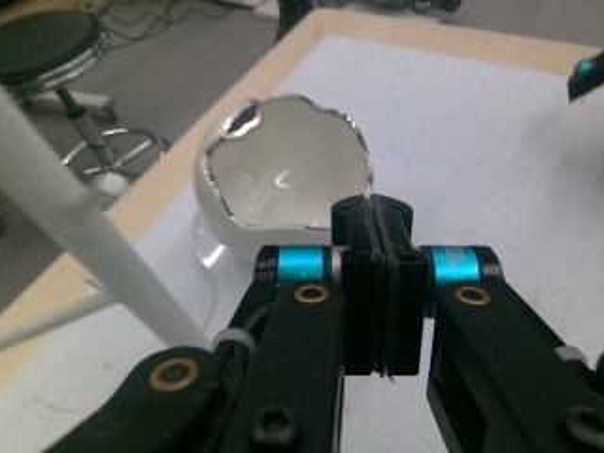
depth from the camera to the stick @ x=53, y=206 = 14.4 cm.
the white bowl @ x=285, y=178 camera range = 35.9 cm.
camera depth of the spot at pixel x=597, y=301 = 29.4 cm.
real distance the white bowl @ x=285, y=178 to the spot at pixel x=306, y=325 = 29.9 cm.
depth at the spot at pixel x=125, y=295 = 18.4 cm.
